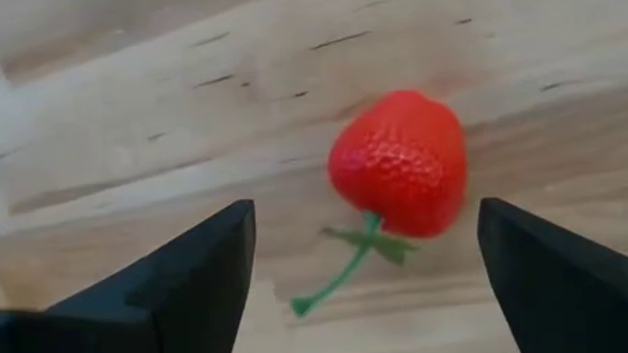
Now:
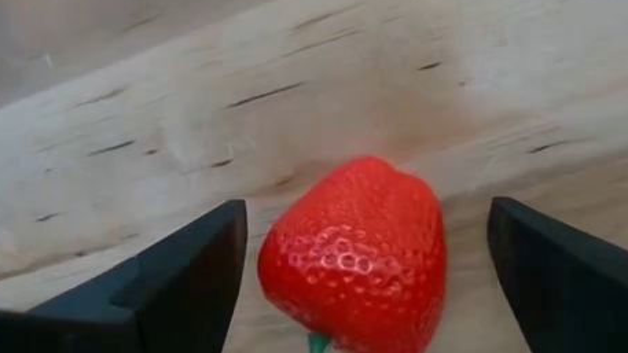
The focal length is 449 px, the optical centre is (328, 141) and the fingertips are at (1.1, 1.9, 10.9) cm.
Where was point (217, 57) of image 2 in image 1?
[303, 10]
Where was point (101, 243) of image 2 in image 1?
[200, 158]
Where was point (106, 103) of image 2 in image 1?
[212, 45]
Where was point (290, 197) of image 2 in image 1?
[348, 120]
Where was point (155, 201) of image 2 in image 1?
[247, 124]
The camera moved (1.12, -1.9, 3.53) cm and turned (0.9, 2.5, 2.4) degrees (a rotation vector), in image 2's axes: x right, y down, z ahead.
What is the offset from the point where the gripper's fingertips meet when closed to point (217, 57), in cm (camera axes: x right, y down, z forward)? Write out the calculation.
Same point in image 1: (303, 10)
Lens distortion: small
Without the rotation = (303, 10) rotated by (-0.9, -2.5, -2.4) degrees = (278, 19)
Parallax in x = 278 - 217 = 61 px
Pixels from centre = 278 - 328 = -50 px
Depth = (focal length * move right - pixels from centre * move ahead) / parallax = (449 * 1.12 - (-50) * 3.53) / 61 = (502.88 - (-176.5)) / 61 = 679.38 / 61 = 11.1 cm
Right of the camera = (x - centre x) * depth / focal length = (217 - 328) * 11.1 / 449 = -2.7 cm
Down from the camera = (y - centre y) * depth / focal length = (57 - 141) * 11.1 / 449 = -2.1 cm
Offset = (right, down, depth) - fingertips = (-2.7, -2.1, 11.1) - (1.1, 1.9, 10.9) = (-3.8, -4.0, 0.2) cm
Between the fingers? no
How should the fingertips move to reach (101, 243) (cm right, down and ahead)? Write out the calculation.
Same point in image 1: (200, 158)
Lens distortion: small
Without the rotation = (200, 158) rotated by (-0.9, -2.5, -2.4) degrees = (179, 171)
Parallax in x = 179 - 101 = 78 px
Pixels from centre = 179 - 328 = -149 px
Depth = (focal length * move right - pixels from centre * move ahead) / parallax = (449 * 1.12 - (-149) * 3.53) / 78 = (502.88 - (-525.97)) / 78 = 1028.85 / 78 = 13.2 cm
Right of the camera = (x - centre x) * depth / focal length = (101 - 328) * 13.2 / 449 = -6.7 cm
Down from the camera = (y - centre y) * depth / focal length = (243 - 141) * 13.2 / 449 = 3.0 cm
Offset = (right, down, depth) - fingertips = (-6.7, 3.0, 13.2) - (1.1, 1.9, 10.9) = (-7.8, 1.1, 2.3) cm
Between the fingers? no
